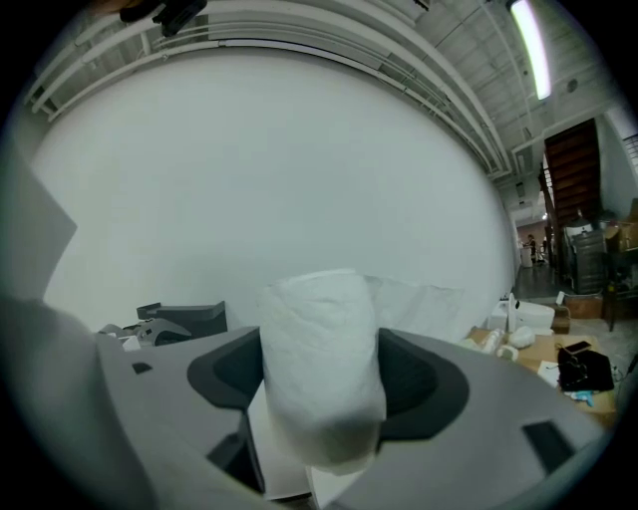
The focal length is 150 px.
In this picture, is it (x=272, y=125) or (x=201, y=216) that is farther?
(x=272, y=125)

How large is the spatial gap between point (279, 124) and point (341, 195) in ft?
1.155

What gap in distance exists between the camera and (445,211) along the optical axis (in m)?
0.598

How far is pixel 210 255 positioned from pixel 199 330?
0.171 m

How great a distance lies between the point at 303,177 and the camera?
422 millimetres

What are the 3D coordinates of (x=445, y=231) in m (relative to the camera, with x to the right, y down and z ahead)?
(0.572, -0.103, 0.576)

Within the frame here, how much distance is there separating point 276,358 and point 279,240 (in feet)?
1.069

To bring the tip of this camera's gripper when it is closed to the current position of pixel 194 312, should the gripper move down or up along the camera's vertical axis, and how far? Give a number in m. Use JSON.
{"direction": "down", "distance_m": 0.055}

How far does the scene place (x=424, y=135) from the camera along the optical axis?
0.686 m

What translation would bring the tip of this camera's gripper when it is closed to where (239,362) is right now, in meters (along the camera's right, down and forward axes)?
(-0.032, -0.002, -0.049)

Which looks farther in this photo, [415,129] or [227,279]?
[415,129]

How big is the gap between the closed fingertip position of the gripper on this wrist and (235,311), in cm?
28.9

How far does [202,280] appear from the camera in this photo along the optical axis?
293 mm

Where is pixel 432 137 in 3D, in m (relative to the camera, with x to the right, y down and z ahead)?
(0.750, -0.787, 0.725)

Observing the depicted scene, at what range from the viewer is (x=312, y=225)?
0.408m

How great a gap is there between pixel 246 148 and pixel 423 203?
0.691 meters

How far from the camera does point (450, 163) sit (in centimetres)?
73.1

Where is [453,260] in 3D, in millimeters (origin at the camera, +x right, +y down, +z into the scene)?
(621, 31, 575)

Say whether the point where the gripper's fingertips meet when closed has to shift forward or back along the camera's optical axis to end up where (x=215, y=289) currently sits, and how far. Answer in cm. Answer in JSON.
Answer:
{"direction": "forward", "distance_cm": 19.4}

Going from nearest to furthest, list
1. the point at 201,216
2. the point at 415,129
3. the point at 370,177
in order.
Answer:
the point at 201,216, the point at 370,177, the point at 415,129

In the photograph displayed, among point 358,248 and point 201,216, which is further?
point 358,248

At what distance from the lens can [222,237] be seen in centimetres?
32.5

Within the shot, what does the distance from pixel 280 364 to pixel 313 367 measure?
18 millimetres

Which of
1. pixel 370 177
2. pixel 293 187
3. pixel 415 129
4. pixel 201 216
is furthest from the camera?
pixel 415 129

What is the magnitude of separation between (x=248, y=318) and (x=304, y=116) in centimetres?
72.0

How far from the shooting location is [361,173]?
0.488 m

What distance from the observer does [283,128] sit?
42.8 cm
